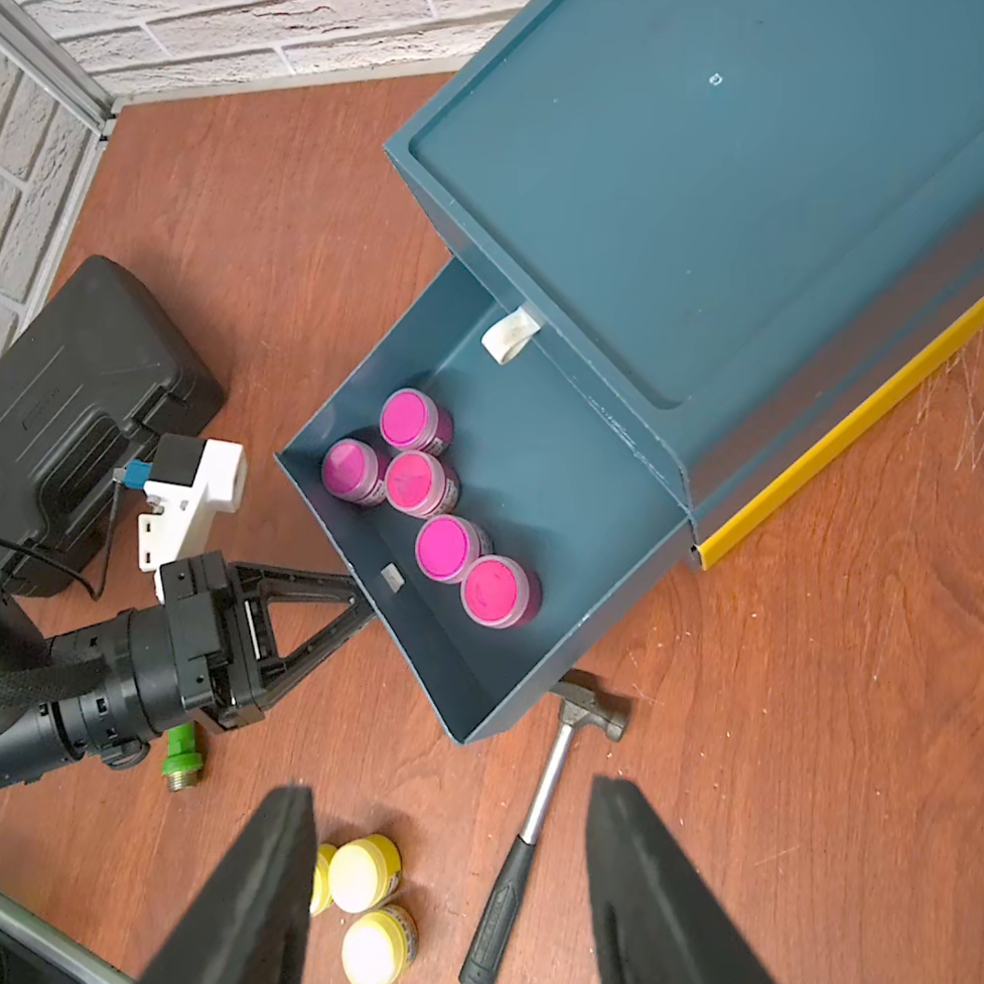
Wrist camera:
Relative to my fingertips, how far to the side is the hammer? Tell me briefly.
Close to 0.073 meters to the right.
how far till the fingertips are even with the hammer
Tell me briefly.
Approx. 0.222 meters.
